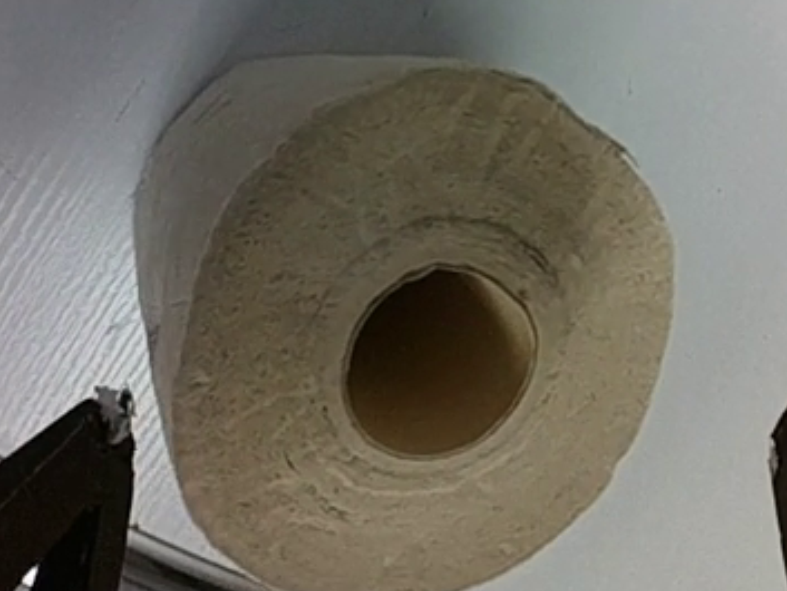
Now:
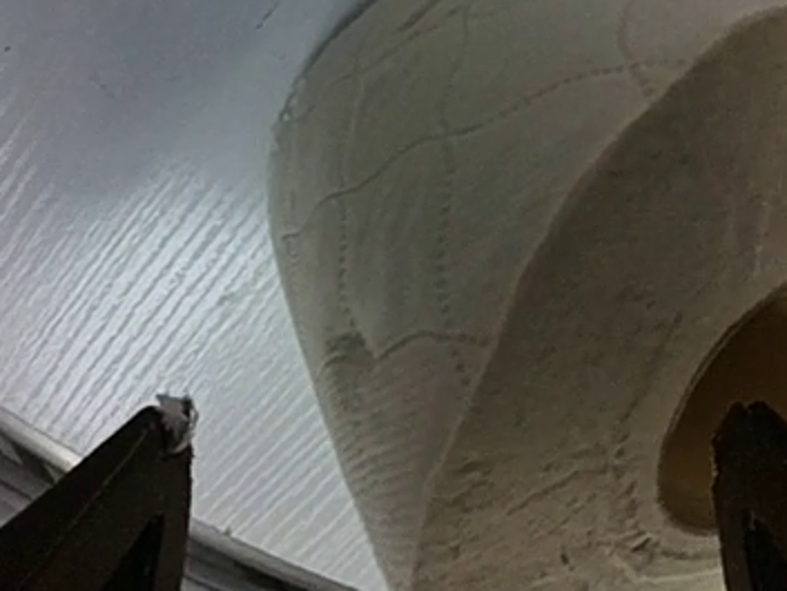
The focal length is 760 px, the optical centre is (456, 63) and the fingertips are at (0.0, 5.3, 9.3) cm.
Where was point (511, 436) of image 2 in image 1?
[222, 365]
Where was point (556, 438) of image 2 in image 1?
[256, 370]
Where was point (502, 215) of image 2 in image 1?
[198, 230]
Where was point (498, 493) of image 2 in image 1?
[224, 406]
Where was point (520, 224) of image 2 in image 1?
[203, 234]
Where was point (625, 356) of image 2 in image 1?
[292, 316]
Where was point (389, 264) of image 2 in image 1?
[165, 270]
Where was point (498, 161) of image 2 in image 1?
[206, 200]
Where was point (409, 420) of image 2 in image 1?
[169, 362]
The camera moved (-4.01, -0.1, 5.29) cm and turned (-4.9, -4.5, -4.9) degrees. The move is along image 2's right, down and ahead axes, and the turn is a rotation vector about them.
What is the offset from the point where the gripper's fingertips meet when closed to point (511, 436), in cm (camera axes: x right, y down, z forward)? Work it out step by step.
In image 1: (222, 365)
Lens distortion: too large to triangulate
Estimated depth ≈ 7.3 cm
Right of the camera ≈ 0.6 cm
Down from the camera ≈ 3.9 cm
From the fingertips = (right, down, depth) - fingertips = (0.6, 3.9, 7.3) - (0.0, 5.3, 9.3) = (0.6, -1.4, -2.0) cm
Would closing now pinch that exact spot? no
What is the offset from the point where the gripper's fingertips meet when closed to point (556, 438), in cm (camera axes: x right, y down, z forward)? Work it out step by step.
In image 1: (256, 370)
Lens distortion: too large to triangulate
Estimated depth ≈ 7.6 cm
Right of the camera ≈ 1.1 cm
Down from the camera ≈ 4.1 cm
From the fingertips = (right, down, depth) - fingertips = (1.1, 4.1, 7.6) - (0.0, 5.3, 9.3) = (1.1, -1.2, -1.7) cm
Would closing now pinch that exact spot? maybe
